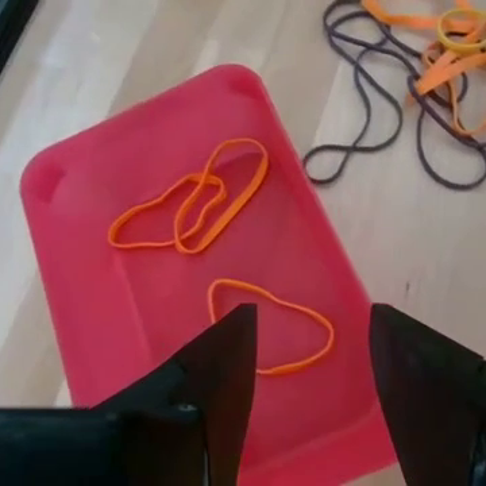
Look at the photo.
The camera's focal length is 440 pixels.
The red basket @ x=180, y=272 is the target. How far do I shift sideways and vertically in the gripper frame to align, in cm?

6.6 left and 4.3 down

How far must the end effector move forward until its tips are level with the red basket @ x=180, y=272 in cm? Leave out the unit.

13.4

